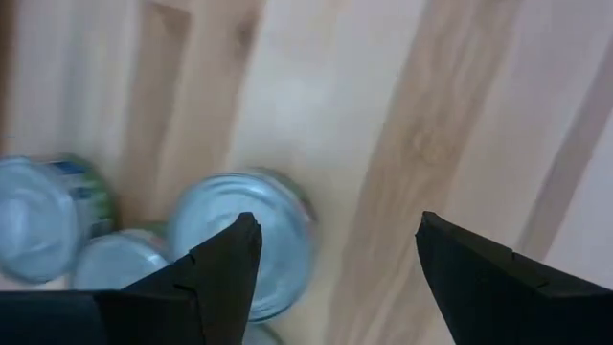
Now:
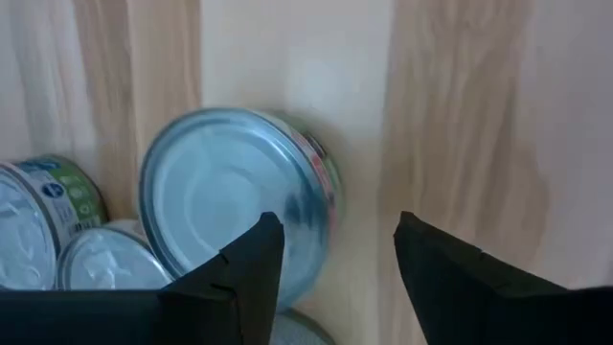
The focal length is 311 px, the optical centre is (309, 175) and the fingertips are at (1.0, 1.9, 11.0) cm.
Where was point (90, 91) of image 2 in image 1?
[130, 116]
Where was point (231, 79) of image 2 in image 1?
[257, 143]
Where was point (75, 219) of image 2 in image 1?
[94, 220]
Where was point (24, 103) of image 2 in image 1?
[63, 108]
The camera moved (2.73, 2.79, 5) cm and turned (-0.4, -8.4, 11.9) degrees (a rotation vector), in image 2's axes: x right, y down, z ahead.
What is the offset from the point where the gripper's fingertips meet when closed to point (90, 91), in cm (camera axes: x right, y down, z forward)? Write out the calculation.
Match in image 1: (130, 116)
Lens distortion: small
With the camera's turn undone = (130, 116) rotated by (0.4, 8.4, -11.9) degrees = (178, 149)
Shift in x = 178 - 90 = 88 px
Pixels from centre = 178 - 309 = -131 px
Depth = (focal length * move right - pixels from centre * move ahead) / shift = (311 * 2.73 - (-131) * 5) / 88 = (849.03 - (-655)) / 88 = 1504.03 / 88 = 17.1 cm
Right of the camera ~ -12.2 cm
Down from the camera ~ -4.7 cm
Offset = (right, down, depth) - fingertips = (-12.2, -4.7, 17.1) - (1.0, 1.9, 11.0) = (-13.2, -6.6, 6.1) cm
If I closed now, would that point be between the fingertips? no
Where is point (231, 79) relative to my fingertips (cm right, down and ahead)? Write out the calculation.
Match in image 1: (257, 143)
Lens distortion: small
With the camera's turn undone = (257, 143) rotated by (0.4, 8.4, -11.9) degrees = (297, 148)
Shift in y = 148 - 79 = 69 px
Pixels from centre = 148 - 175 = -27 px
Depth = (focal length * move down - pixels from centre * move ahead) / shift = (311 * 2.79 - (-27) * 5) / 69 = (867.69 - (-135)) / 69 = 1002.69 / 69 = 14.5 cm
Right of the camera = (x - centre x) * depth / focal length = (231 - 309) * 14.5 / 311 = -3.6 cm
Down from the camera = (y - centre y) * depth / focal length = (79 - 175) * 14.5 / 311 = -4.5 cm
Offset = (right, down, depth) - fingertips = (-3.6, -4.5, 14.5) - (1.0, 1.9, 11.0) = (-4.6, -6.4, 3.5) cm
If I closed now, would that point be between the fingertips? no
